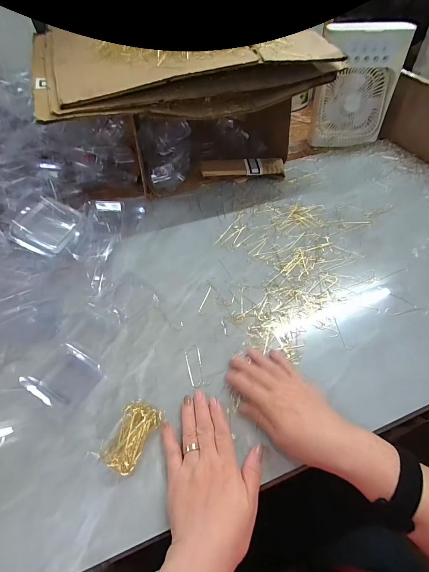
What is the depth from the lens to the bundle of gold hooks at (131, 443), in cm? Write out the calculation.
Opposite edges: (149, 404), (111, 469)
Actual span parallel to the image plane: about 8.9 cm
Span in the image = sqrt((149 - 111)^2 + (469 - 404)^2) = 75 px
Focal length: about 280 px
Distance = focal length * actual span / span in the image = 280 * 8.9 / 75 = 33.2 cm
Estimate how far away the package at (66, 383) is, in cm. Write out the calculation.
Opposite edges: (85, 352), (39, 402)
Actual span parallel to the image plane: about 8.9 cm
Span in the image = sqrt((85 - 39)^2 + (402 - 352)^2) = 68 px
Distance = focal length * actual span / span in the image = 280 * 8.9 / 68 = 36.6 cm
